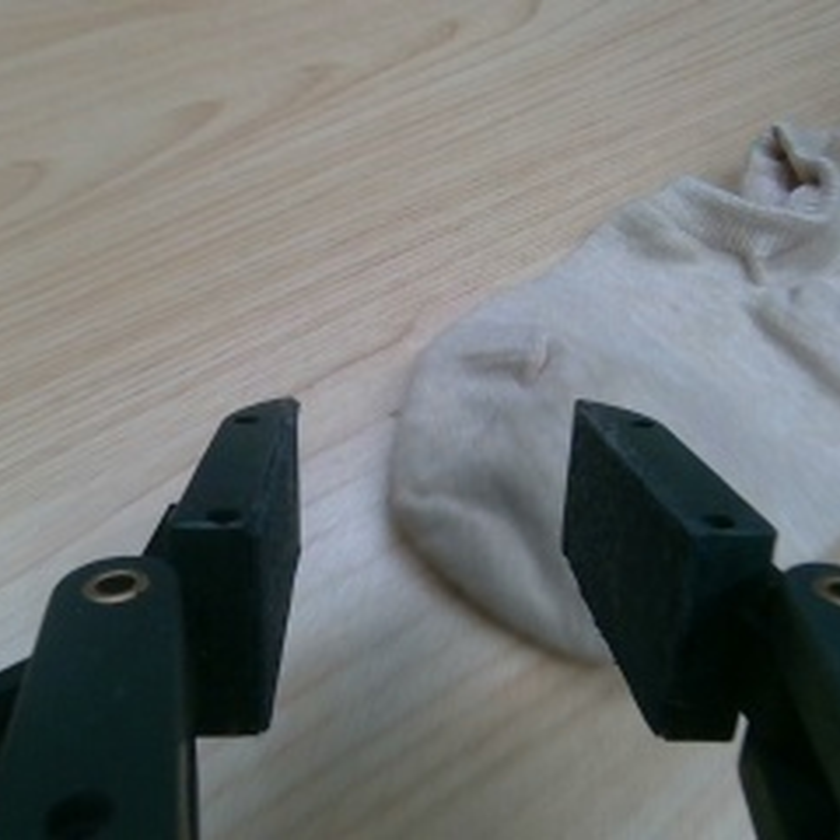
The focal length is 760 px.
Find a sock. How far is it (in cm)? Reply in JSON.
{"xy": [789, 316], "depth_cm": 17.2}
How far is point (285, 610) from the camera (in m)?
0.09
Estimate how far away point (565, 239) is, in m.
0.18
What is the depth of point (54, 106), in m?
0.20
